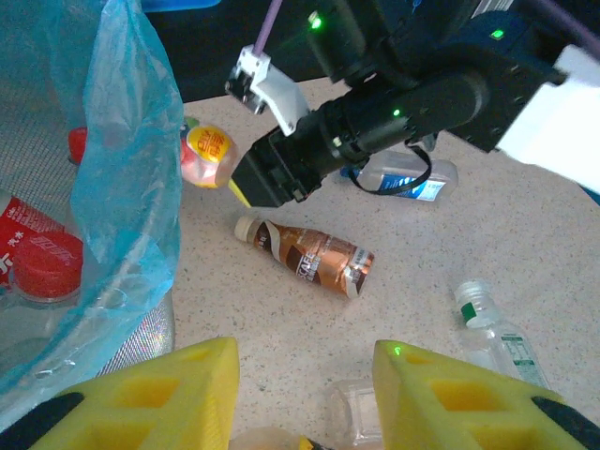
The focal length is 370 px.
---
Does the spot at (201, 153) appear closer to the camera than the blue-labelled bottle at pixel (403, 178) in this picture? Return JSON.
{"value": true}

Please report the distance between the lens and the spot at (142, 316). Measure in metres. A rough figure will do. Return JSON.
{"value_m": 0.14}

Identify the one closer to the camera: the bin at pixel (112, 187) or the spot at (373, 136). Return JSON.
{"value": "bin at pixel (112, 187)"}

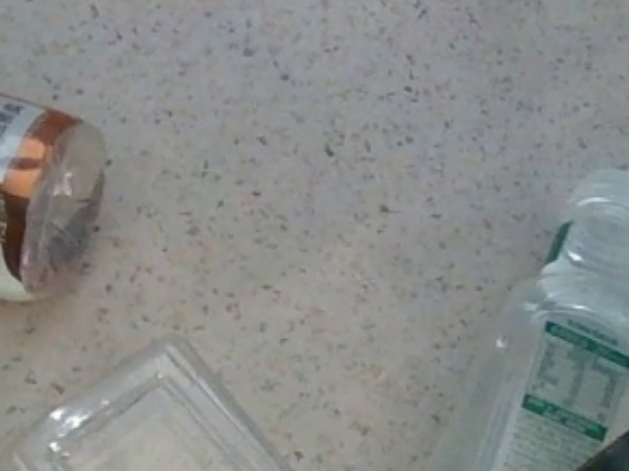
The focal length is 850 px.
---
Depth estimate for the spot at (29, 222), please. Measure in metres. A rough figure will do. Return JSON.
{"value_m": 0.24}

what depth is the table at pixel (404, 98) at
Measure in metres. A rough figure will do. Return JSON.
{"value_m": 0.35}

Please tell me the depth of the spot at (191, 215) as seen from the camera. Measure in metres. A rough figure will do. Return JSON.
{"value_m": 0.31}

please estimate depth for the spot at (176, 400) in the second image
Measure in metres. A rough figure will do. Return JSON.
{"value_m": 0.22}

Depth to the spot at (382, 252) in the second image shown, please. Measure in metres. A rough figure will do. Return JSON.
{"value_m": 0.32}

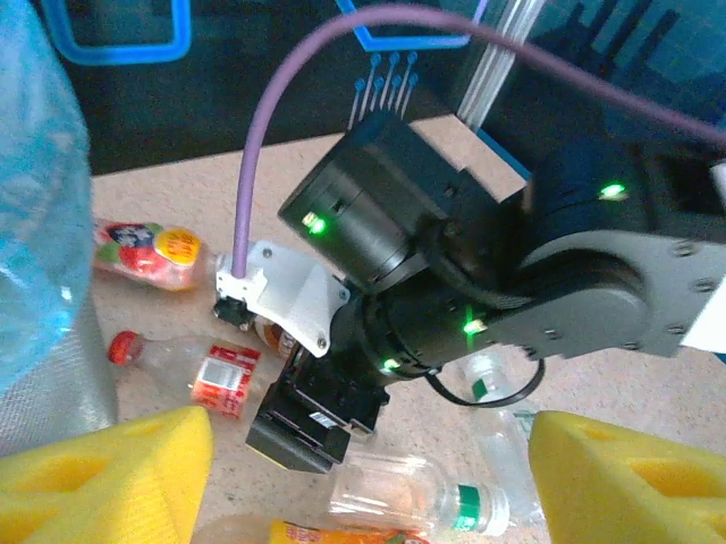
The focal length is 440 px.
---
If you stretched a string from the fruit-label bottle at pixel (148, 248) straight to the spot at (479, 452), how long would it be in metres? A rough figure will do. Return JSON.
{"value_m": 0.38}

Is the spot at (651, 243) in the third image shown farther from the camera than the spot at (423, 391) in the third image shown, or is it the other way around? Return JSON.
{"value": "spot at (423, 391) in the third image shown"}

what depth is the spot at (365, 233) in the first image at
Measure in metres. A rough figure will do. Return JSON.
{"value_m": 0.50}

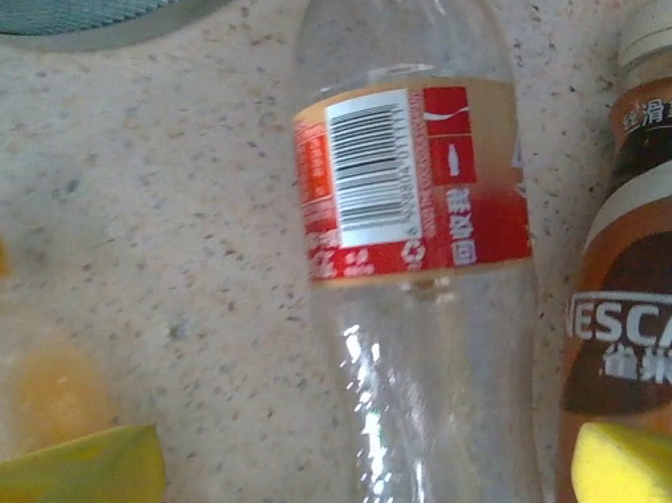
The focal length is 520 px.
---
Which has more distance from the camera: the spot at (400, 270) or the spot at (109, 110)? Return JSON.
{"value": "spot at (109, 110)"}

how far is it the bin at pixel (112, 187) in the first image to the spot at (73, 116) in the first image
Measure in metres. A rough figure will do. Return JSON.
{"value_m": 0.12}

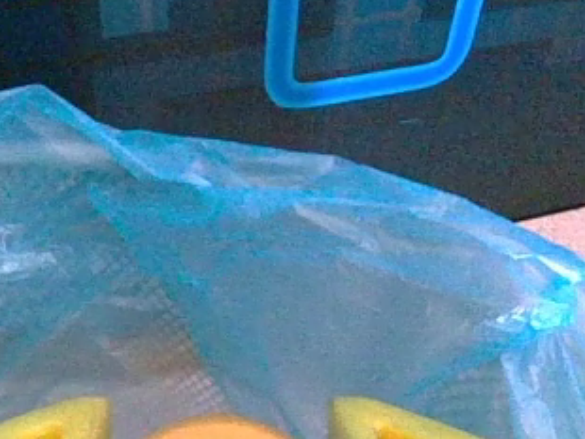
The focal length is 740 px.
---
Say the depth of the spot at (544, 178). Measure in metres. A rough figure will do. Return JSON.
{"value_m": 0.57}

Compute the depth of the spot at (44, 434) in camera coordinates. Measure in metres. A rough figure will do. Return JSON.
{"value_m": 0.08}

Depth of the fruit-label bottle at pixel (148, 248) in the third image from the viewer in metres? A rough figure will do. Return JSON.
{"value_m": 0.42}

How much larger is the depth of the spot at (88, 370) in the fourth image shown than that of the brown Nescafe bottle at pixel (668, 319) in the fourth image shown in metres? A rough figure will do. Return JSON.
{"value_m": 0.07}

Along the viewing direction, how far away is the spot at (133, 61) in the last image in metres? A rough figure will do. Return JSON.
{"value_m": 0.37}

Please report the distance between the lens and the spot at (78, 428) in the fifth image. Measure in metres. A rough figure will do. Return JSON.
{"value_m": 0.08}

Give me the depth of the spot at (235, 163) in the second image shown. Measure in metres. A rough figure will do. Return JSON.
{"value_m": 0.33}

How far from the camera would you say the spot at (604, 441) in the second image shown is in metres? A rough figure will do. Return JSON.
{"value_m": 0.24}

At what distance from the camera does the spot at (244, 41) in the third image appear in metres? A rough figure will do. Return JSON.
{"value_m": 0.53}

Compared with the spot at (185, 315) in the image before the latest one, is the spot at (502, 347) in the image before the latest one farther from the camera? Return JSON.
{"value": false}

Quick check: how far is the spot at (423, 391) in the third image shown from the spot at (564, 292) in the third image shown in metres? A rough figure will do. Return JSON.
{"value_m": 0.34}

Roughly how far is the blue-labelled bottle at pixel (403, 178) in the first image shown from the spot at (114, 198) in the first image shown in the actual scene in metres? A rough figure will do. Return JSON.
{"value_m": 0.42}

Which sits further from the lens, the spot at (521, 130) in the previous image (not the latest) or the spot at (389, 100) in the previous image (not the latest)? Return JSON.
{"value": "spot at (521, 130) in the previous image (not the latest)"}

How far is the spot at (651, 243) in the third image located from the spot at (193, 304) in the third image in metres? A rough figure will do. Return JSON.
{"value_m": 0.43}

